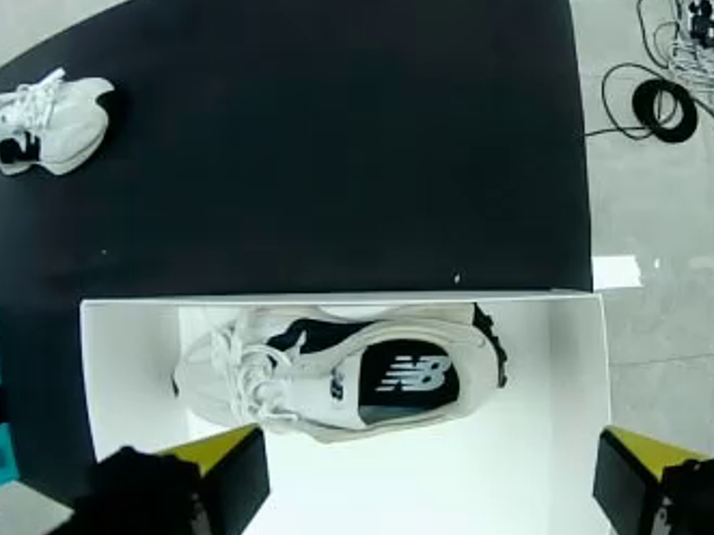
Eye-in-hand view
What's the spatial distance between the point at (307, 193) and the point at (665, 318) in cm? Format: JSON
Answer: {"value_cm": 106.0}
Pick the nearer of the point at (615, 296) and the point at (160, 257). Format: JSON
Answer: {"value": "point at (160, 257)"}
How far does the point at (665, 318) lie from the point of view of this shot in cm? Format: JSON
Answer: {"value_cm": 100.3}
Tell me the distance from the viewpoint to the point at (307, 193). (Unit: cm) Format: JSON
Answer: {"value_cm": 42.2}
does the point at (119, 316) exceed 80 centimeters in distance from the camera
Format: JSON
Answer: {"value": false}
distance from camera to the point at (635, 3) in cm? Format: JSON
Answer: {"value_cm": 102.8}
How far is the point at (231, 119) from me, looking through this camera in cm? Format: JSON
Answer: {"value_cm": 44.5}
